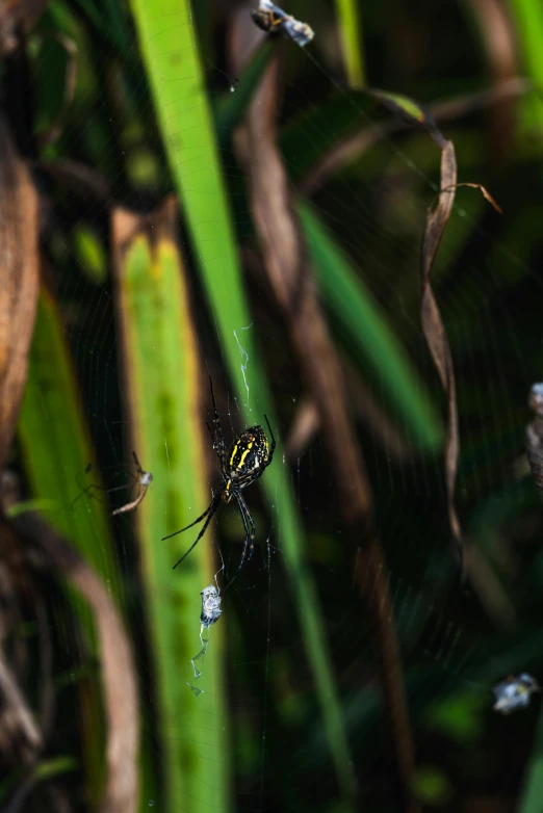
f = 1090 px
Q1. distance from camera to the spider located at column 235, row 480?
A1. 0.345 m

